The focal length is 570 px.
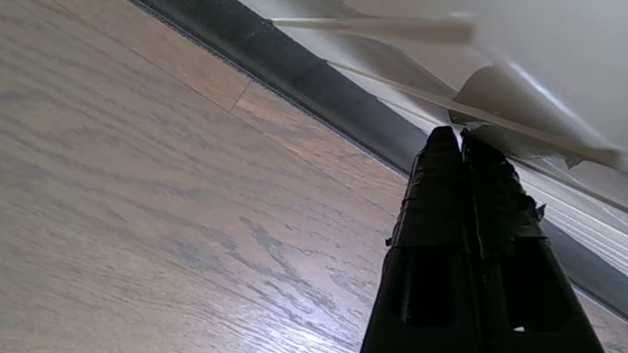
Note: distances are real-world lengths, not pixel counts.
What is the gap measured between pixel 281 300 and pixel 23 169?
23.6 cm

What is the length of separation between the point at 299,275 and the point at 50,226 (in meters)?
0.21

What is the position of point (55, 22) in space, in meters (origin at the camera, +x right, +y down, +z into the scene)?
(-0.194, -0.117, 0.469)

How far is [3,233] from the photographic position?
1.614 ft

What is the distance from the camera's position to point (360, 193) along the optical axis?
0.53 metres

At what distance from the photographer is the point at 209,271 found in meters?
0.53

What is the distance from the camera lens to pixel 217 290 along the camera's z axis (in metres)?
0.53

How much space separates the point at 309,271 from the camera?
1.769 ft

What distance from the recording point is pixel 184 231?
0.52m

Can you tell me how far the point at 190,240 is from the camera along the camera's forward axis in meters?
0.52

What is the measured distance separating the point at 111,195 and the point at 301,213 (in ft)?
0.52

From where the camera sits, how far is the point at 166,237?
51.6 cm

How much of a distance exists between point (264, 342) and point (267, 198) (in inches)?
5.28

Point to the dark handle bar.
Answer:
[299,66]

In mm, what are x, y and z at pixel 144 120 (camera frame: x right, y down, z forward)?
(-137, -46, 494)
